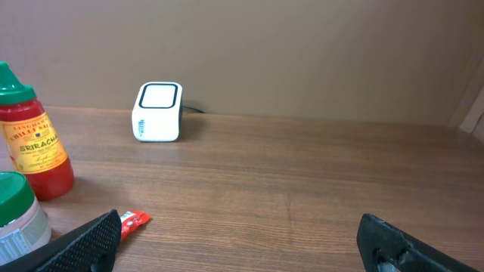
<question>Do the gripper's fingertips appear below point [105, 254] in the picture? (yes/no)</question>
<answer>No</answer>
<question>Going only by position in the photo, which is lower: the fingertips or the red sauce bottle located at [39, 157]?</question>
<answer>The fingertips</answer>
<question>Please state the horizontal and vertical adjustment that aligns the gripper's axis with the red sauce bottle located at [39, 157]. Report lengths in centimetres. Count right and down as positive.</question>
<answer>[-25.6, 8.3]</answer>
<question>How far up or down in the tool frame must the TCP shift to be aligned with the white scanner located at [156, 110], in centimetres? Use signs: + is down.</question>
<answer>8.3</answer>
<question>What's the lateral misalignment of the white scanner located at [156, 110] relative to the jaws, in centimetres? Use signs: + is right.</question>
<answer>-16.3</answer>
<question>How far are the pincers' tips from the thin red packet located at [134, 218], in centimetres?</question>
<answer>25.7</answer>
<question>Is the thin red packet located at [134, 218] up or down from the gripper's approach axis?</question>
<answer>down</answer>
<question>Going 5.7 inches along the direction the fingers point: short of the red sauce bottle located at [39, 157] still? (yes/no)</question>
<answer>Yes</answer>
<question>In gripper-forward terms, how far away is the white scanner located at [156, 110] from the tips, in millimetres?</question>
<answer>380</answer>
